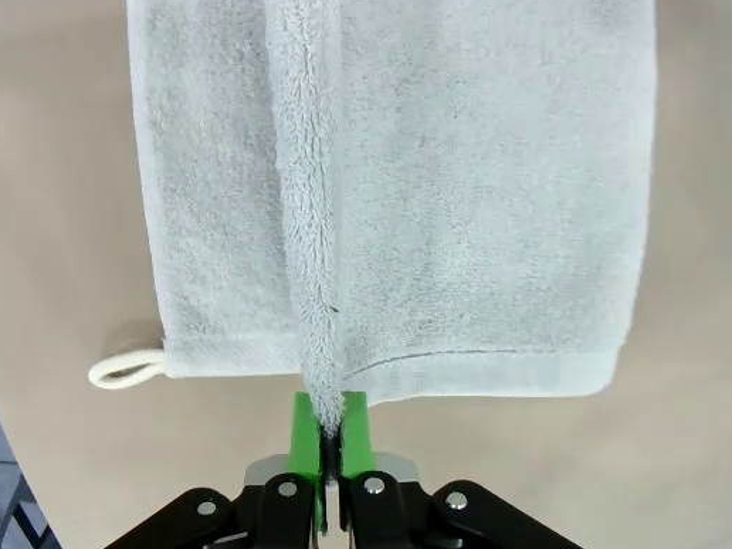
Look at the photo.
How far off is the point at <362, 525> from whoever took this picture? Measure in cm. Roughly is fine. Tell me briefly. Answer: 9 cm.
Give me the depth of the point at <88, 77>. Measure in cm. Roughly is fine. Tell me briefly. Answer: About 16 cm.
From this vantage point, how far off is the point at <521, 504>? Measure in cm. Roughly is fine. Tell me briefly. Answer: Looks like 23 cm.
distance camera the point at <525, 56>
Measure in cm. Roughly is fine. Tell me briefly. Answer: It's about 15 cm away.
How far is the point at <623, 21> from me, looking through this camera? Measure in cm. Roughly is fine. Tell me briefly. Answer: About 15 cm from the camera.
distance camera the point at <419, 114>
Measure in cm. Roughly is fine. Tell me briefly. Answer: Its depth is about 16 cm.
What's the z-distance of the point at <23, 248> from the camera? Measure in cm. Roughly is fine. Tell me briefly. Answer: The camera is 18 cm from the point at <23, 248>.
